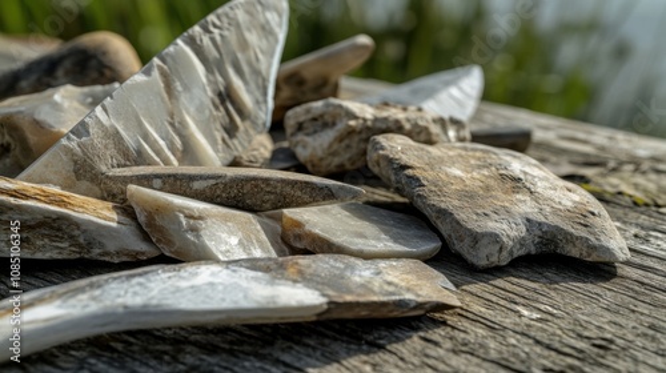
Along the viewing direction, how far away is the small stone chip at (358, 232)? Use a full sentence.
The small stone chip at (358, 232) lies at roughly 40 centimeters from the camera.
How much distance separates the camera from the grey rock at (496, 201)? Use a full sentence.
The camera sees the grey rock at (496, 201) at a depth of 42 centimeters.
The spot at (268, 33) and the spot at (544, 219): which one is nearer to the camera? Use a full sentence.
Between the spot at (544, 219) and the spot at (268, 33), the nearer to the camera turns out to be the spot at (544, 219).
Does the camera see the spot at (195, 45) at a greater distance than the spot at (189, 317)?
yes
